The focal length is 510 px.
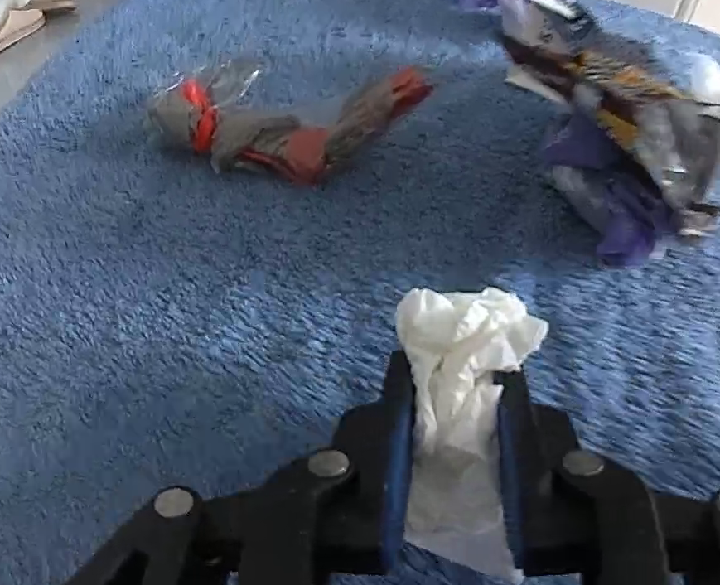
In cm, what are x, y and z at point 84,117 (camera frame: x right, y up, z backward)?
(-14.6, 8.3, -22.3)

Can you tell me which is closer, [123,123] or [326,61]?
[123,123]

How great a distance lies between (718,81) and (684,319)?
0.173 metres

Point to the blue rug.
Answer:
[49,337]

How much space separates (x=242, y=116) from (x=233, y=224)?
0.046 meters

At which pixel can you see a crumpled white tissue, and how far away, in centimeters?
[463,337], 11.2 centimeters

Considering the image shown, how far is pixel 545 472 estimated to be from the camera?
0.258 ft

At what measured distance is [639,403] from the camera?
142 mm

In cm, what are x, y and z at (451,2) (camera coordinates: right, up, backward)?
(6.0, 21.0, -32.2)

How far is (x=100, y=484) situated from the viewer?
0.407ft

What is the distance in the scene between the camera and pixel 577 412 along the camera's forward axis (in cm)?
14.2

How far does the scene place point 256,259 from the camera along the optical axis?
174 millimetres

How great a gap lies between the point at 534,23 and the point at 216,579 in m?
0.265

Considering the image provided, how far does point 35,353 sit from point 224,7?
0.266 m

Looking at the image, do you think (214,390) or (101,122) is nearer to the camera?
(214,390)

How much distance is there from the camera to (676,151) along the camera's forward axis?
0.137m

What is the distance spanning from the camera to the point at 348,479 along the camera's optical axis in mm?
80

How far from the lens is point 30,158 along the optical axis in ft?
0.668

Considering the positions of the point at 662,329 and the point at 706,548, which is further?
the point at 662,329
